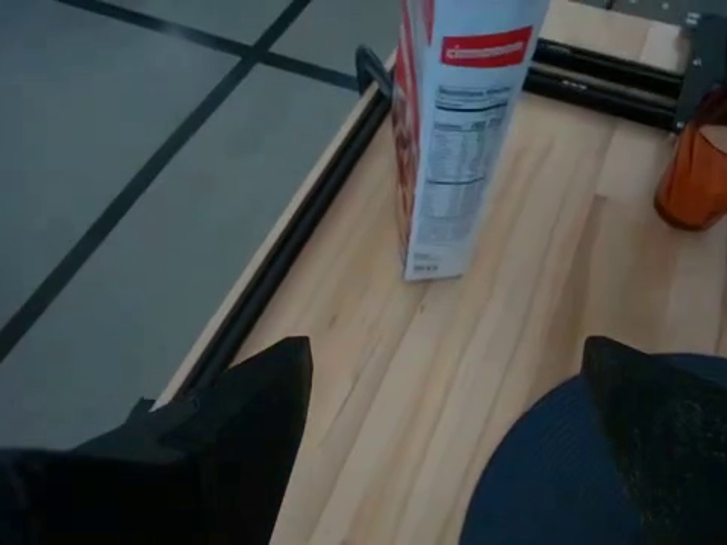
Who's farther from the camera here, the surface at (589, 427) or the surface at (489, 82)?

the surface at (589, 427)

The surface at (606, 482) is how far from the camera?

about 36.0 centimetres

how far behind the surface at (473, 65), depth-wise, is the surface at (518, 229)?

about 24.1 centimetres

What depth would a depth sensor at the camera report for the surface at (300, 355)?

about 9.7 centimetres

If I drew a straight line from the surface at (589, 427) to the surface at (489, 82), how long would it be?

about 28.4 centimetres

What's the depth to the surface at (333, 282)?

about 47.7 centimetres

Based on this photo, what's the distance between the surface at (300, 355) and the surface at (333, 282)?

about 38.0 centimetres

